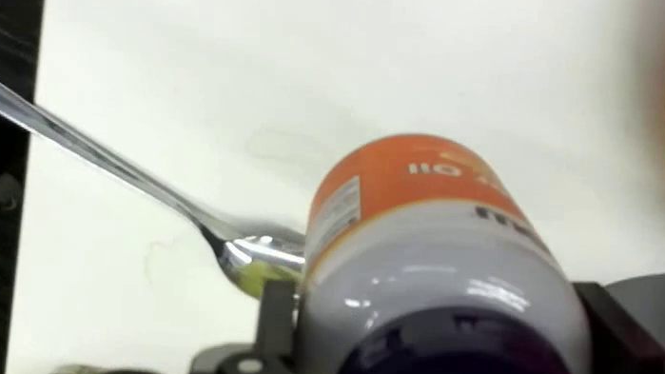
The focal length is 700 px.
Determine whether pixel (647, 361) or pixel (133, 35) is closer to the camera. pixel (647, 361)
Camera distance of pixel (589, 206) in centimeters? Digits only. 25.7
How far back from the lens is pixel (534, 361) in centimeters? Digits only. 12.0
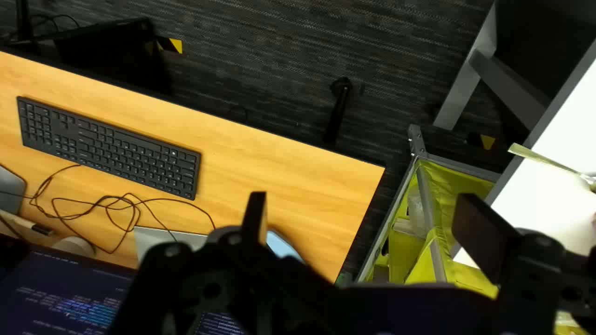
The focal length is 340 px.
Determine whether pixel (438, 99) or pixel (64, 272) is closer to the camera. pixel (64, 272)
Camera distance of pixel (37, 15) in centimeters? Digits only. 140.9
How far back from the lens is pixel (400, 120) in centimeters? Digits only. 136.3
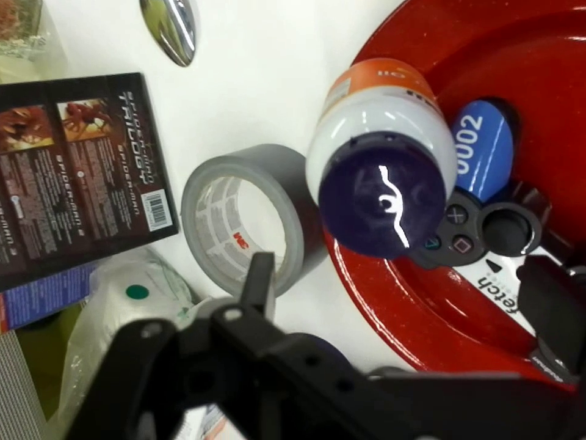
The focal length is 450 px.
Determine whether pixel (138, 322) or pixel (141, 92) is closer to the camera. pixel (138, 322)
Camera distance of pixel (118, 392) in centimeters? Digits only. 8.8
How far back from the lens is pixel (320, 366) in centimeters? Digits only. 8.8
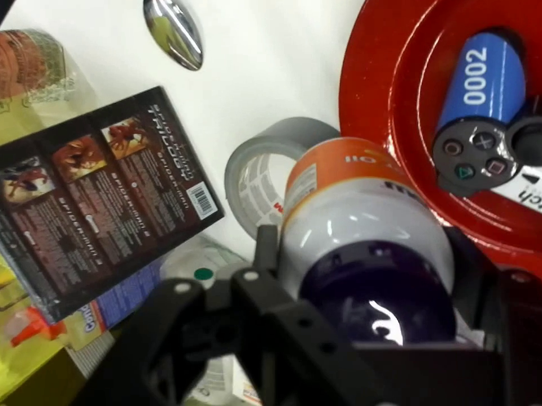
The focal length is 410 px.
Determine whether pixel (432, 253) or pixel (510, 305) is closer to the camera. pixel (510, 305)
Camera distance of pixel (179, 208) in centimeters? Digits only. 39.0
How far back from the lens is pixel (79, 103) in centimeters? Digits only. 43.8
